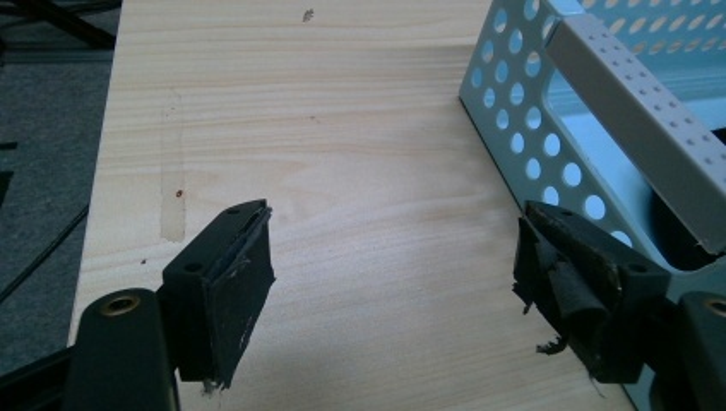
estimated 3D distance, the basket at column 547, row 120 to point column 502, row 333 ... 0.088m
camera depth of the basket at column 547, row 120 ... 0.152m
depth reading for point column 502, row 333 ... 0.149m
point column 105, row 53 behind point column 517, row 40 (depth) ... 0.934m
point column 50, row 67 depth (from camera) ... 1.044m
point column 177, row 341 camera distance ... 0.069m
